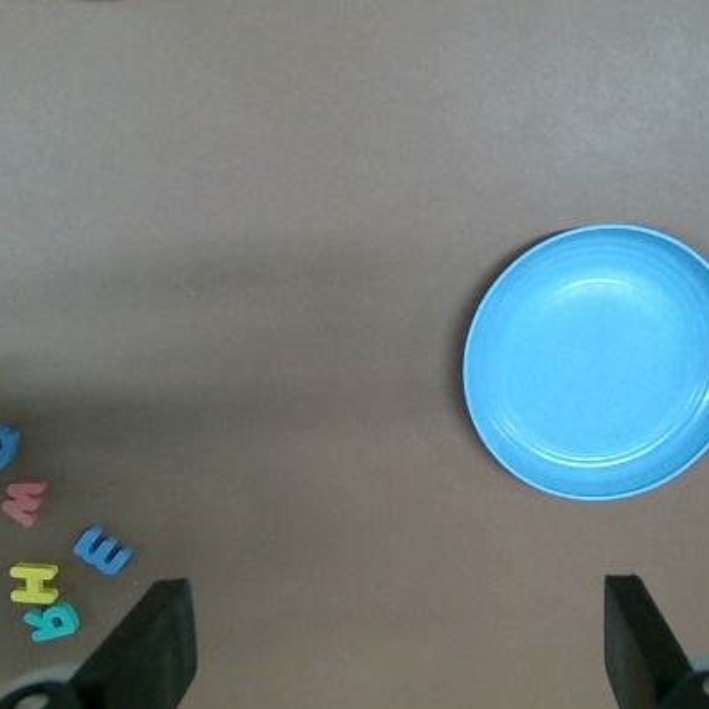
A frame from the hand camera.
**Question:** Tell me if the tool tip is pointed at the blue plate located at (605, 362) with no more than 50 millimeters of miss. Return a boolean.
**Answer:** false

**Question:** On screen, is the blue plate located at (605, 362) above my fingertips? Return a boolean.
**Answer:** True.

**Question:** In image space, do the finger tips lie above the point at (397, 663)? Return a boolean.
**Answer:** True.

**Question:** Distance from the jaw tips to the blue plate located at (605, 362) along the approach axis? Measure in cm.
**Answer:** 34.0 centimeters in the pointing direction.

